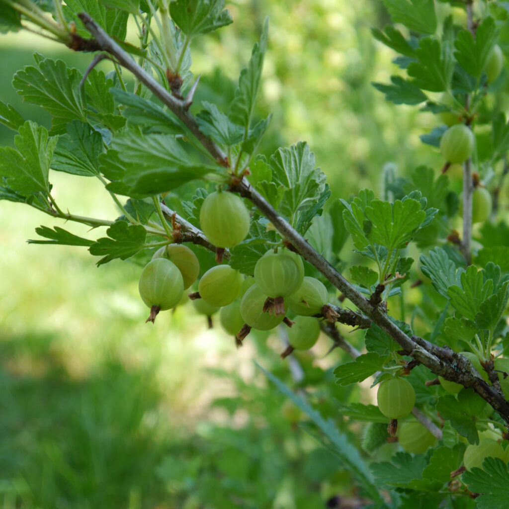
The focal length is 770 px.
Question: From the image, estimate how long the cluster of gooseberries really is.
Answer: About 0.057 m.

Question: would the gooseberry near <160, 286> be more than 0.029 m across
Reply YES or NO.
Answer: NO.

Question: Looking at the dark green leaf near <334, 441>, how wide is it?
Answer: About 0.008 m.

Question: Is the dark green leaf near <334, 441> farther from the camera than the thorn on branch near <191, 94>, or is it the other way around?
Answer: The dark green leaf.

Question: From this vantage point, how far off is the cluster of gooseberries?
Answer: About 0.266 m.

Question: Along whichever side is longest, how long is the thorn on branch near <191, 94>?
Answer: About 0.011 m.

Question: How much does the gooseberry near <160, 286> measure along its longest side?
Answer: About 0.021 m.

